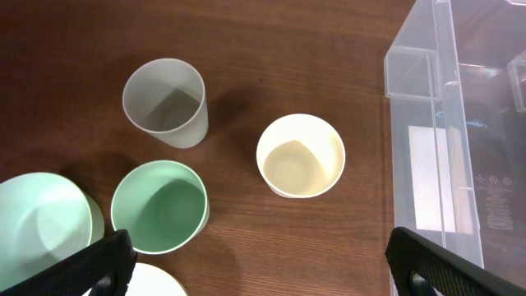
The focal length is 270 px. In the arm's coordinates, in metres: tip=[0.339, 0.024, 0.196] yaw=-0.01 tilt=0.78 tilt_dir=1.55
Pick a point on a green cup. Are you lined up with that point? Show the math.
Green cup: at (159, 202)
Where the gripper would land, going straight down: (259, 240)
Error right in the picture ≈ -0.108 m
Error up in the picture ≈ 0.038 m
Picture right, in the arm's axes = (cos(yaw), sin(yaw)) = (cos(-0.01), sin(-0.01)) = (1.000, -0.010)
Picture up, in the arm's axes = (-sin(yaw), cos(yaw)) = (0.010, 1.000)
Move = error right · picture right + error up · picture up = -0.108 · (1.000, -0.010) + 0.038 · (0.010, 1.000) = (-0.108, 0.039) m
New position = tip + move = (0.339, 0.024) + (-0.108, 0.039) = (0.231, 0.063) m
Length of the move = √((-0.108)² + 0.039²) = 0.115 m
Lined up (within 0.02 m)? 0.115 ≥ 0.02, so no
